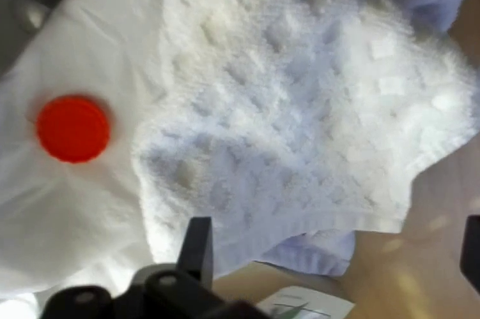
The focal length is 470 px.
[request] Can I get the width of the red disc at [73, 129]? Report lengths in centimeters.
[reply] 3.4cm
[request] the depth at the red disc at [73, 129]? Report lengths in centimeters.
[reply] 22.5cm
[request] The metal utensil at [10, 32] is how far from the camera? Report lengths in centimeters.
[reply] 20.1cm
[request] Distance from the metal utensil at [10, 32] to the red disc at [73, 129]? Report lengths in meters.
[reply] 0.050m
